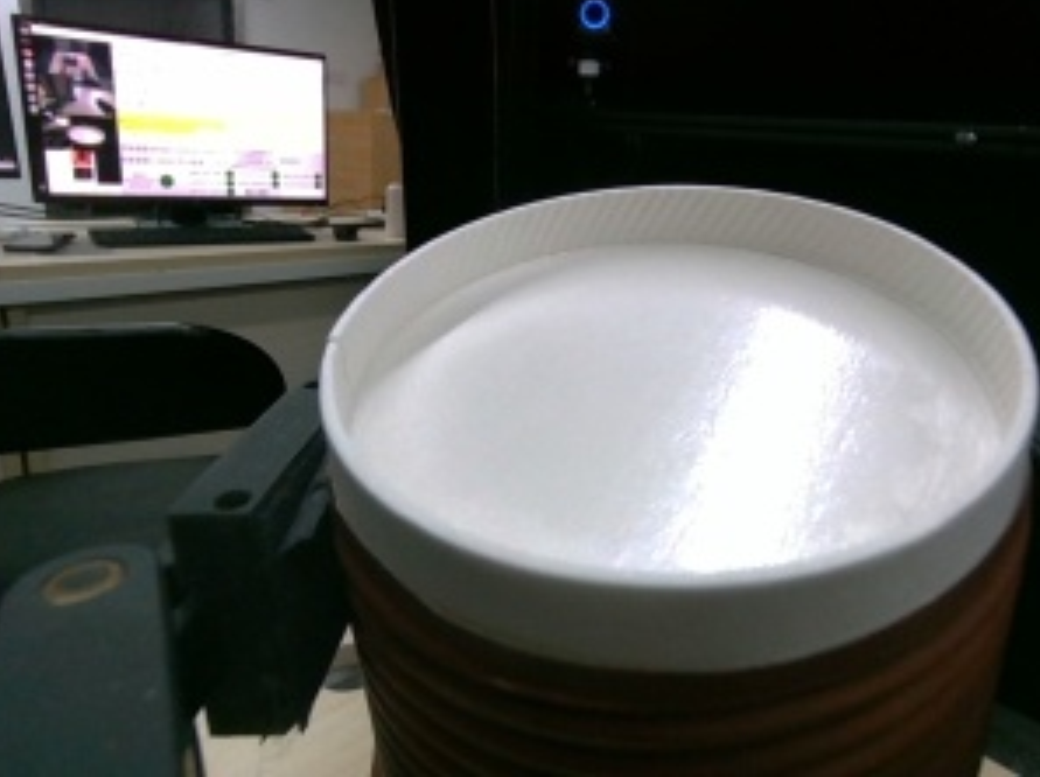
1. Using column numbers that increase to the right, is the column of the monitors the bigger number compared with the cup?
no
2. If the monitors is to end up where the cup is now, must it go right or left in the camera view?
right
